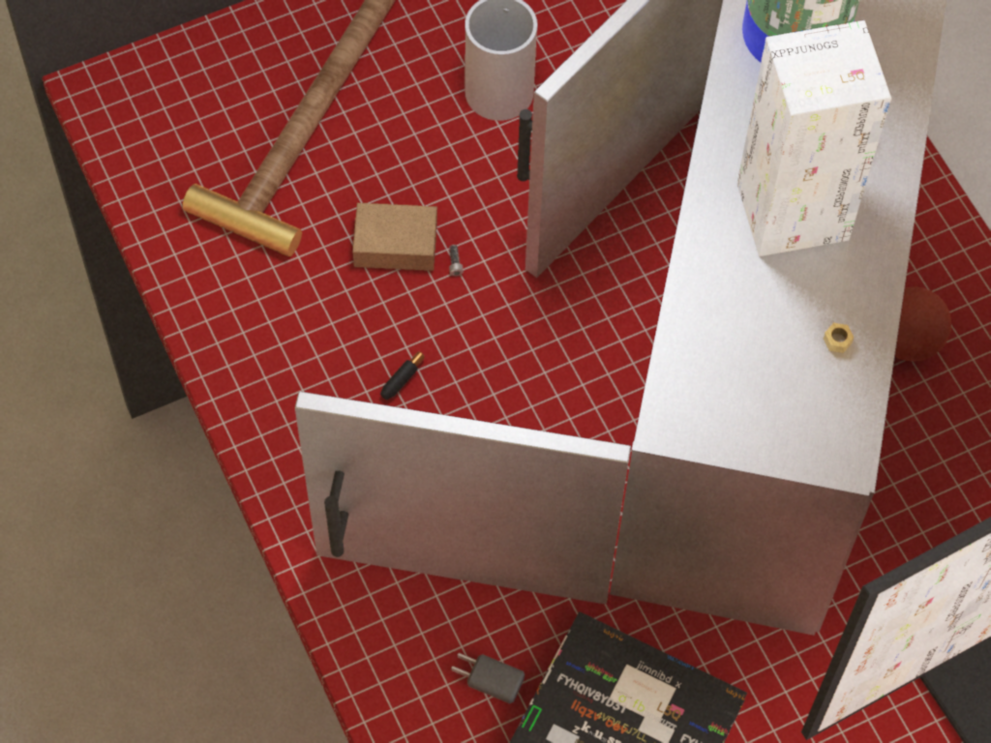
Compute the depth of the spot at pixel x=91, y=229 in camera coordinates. 2.46 meters from the camera.
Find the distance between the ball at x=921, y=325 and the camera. Depth: 2.02 meters.
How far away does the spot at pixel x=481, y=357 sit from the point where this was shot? 2.07 meters, roughly.
